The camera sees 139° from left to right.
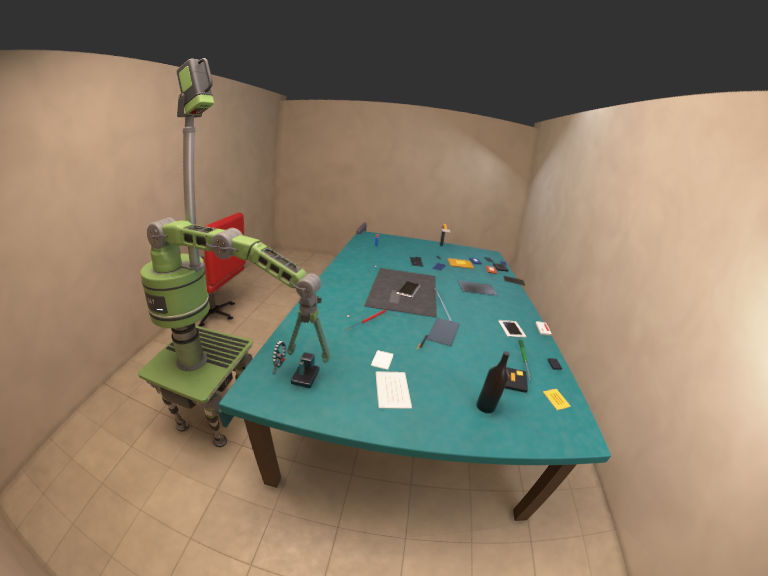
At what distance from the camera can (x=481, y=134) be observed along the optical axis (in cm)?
386.2

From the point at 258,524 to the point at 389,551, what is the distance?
0.67 metres

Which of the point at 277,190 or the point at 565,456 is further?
the point at 277,190

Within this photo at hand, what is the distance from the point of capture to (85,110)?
3.966 ft

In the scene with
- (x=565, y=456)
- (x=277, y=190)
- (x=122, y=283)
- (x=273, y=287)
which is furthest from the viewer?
(x=277, y=190)

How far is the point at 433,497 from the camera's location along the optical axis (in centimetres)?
150.4

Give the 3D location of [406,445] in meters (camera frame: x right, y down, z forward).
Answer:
(0.079, 0.550, 1.015)

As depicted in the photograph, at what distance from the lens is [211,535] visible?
3.555ft

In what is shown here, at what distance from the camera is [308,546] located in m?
1.16

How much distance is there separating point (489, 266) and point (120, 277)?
3.20 m

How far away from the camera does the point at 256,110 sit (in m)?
3.46

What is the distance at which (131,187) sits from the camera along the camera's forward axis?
1.88 metres

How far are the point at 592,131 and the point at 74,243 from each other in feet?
14.07

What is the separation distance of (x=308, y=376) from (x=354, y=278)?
1.12 meters

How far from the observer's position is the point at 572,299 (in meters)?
2.54

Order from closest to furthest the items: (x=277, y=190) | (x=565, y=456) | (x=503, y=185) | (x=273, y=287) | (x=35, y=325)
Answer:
(x=565, y=456)
(x=35, y=325)
(x=273, y=287)
(x=503, y=185)
(x=277, y=190)

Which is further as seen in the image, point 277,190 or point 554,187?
point 277,190

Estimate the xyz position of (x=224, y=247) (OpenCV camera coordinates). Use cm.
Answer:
(-61.4, -15.6, 111.2)

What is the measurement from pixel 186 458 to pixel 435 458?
150.8 centimetres

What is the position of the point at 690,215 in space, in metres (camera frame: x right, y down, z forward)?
(1.680, -0.397, 1.130)

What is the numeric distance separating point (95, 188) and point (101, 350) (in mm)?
1235

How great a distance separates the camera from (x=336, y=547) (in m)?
1.18

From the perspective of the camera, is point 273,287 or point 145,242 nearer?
point 145,242
